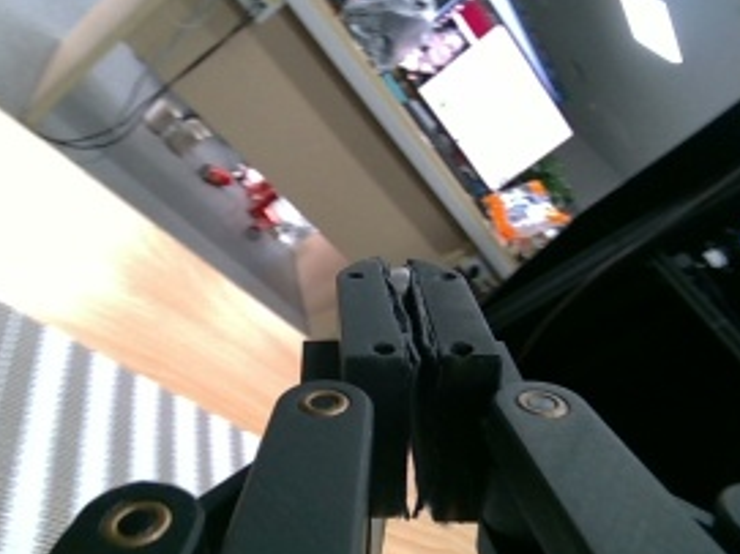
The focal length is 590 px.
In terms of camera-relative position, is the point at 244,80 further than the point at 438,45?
No

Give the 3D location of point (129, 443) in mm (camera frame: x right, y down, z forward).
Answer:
(-95, 66, 228)

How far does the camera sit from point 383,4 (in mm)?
1544

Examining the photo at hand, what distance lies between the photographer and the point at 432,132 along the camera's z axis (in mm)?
2073

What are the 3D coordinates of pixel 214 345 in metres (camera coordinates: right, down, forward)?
(-0.086, 0.038, 0.323)

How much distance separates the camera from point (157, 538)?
0.05 m

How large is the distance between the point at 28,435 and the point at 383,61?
5.279 ft

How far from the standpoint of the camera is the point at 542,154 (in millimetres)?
2173

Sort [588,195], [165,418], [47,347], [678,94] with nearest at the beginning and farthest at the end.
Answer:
[47,347] → [165,418] → [678,94] → [588,195]

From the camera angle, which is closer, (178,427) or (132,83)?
(178,427)

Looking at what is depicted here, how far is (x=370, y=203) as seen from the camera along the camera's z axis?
180.7cm

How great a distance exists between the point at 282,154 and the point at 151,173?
0.50 m

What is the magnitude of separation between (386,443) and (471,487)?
0.54 inches

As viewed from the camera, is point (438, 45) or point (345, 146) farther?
point (438, 45)

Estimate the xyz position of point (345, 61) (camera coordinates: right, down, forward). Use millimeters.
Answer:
(-63, -537, 1474)

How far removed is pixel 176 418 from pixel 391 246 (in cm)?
169.4

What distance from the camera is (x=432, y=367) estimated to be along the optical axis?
82mm

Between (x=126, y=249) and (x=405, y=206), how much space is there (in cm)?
156.0

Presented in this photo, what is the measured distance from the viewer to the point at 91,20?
1.67 m

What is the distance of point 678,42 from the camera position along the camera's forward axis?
3.93 m

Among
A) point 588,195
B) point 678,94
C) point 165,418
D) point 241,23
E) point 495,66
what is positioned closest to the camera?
point 165,418

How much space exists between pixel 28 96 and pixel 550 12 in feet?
14.89

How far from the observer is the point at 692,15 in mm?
3681
